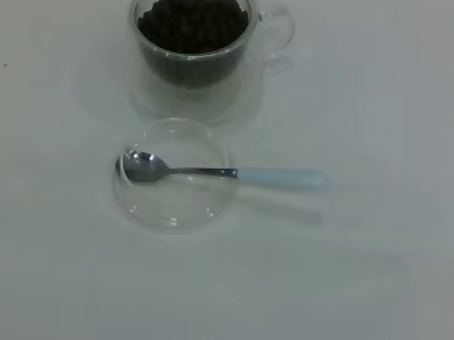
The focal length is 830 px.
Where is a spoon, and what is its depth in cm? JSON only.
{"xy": [143, 167], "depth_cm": 56.7}
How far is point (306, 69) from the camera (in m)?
0.612
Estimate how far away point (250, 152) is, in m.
0.575
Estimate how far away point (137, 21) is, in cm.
55.6
